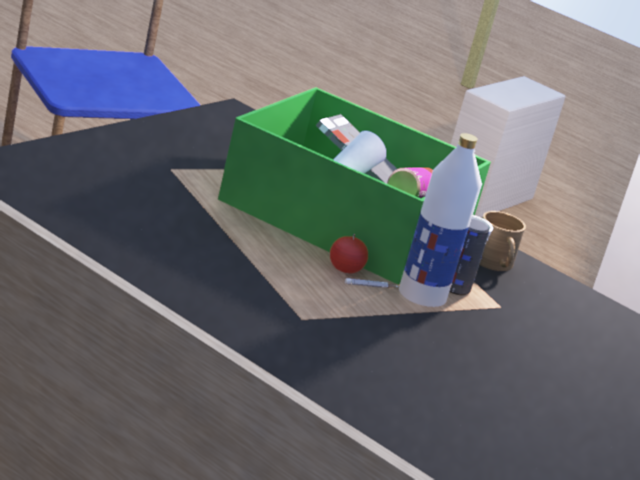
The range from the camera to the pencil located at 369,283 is 8.9 feet.
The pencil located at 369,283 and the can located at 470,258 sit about 0.6 feet from each other.
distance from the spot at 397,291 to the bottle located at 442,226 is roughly 0.5 feet
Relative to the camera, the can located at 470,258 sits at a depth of 9.0 feet.
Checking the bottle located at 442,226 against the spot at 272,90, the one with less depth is the bottle located at 442,226.
